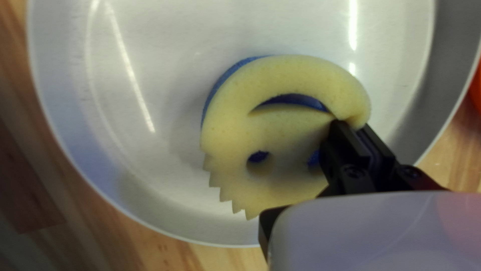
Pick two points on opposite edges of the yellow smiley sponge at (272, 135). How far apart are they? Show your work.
Actual span ≈ 9.7 cm
Edge pixels: (231, 202), (320, 58)
Span in pixels = √((320 − 231)² + (202 − 58)²) = 169 px
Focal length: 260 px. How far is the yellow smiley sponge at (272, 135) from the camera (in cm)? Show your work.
Depth = focal length × actual span ÷ span in pixels = 260 × 9.7 ÷ 169 = 14.9 cm
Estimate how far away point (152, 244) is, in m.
0.22
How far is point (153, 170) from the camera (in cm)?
18.5
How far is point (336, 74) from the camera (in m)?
0.13
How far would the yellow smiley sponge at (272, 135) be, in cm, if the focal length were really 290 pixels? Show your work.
Depth = focal length × actual span ÷ span in pixels = 290 × 9.7 ÷ 169 = 16.6 cm
